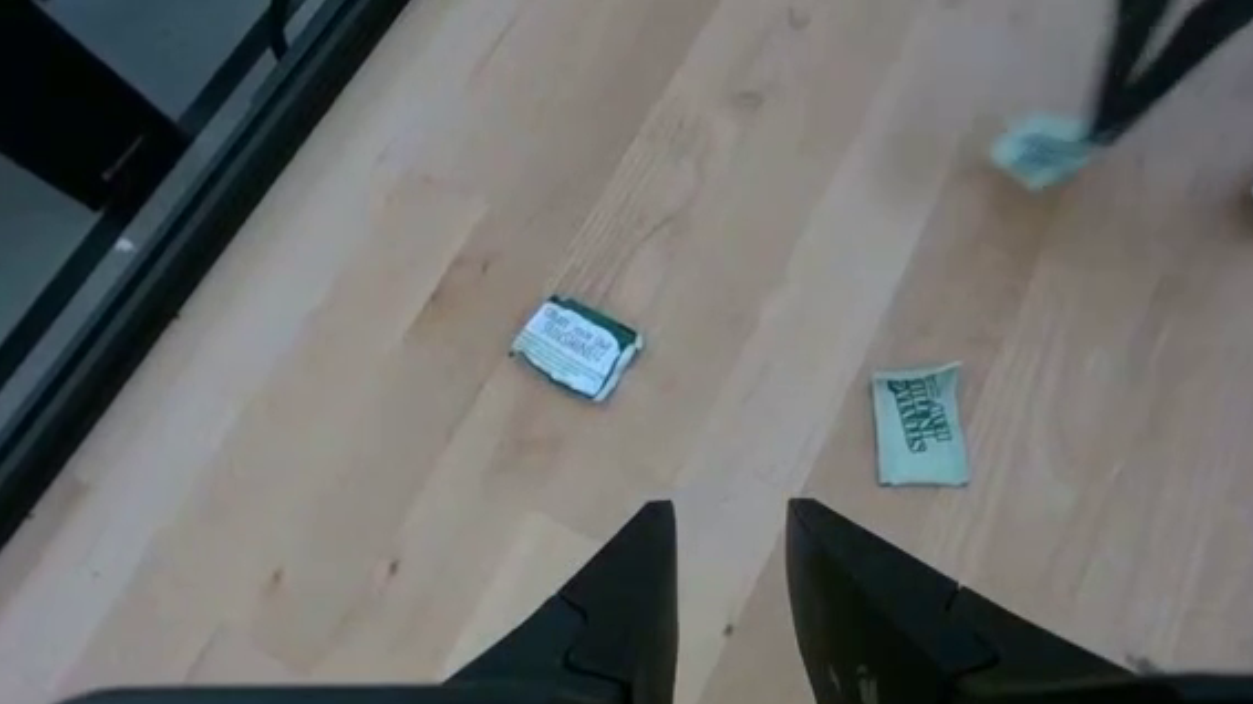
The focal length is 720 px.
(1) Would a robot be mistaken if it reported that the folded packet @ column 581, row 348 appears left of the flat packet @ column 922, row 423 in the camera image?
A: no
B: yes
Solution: A
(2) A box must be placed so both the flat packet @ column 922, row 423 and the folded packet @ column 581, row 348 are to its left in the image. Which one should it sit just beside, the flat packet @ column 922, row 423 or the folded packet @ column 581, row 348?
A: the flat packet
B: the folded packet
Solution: A
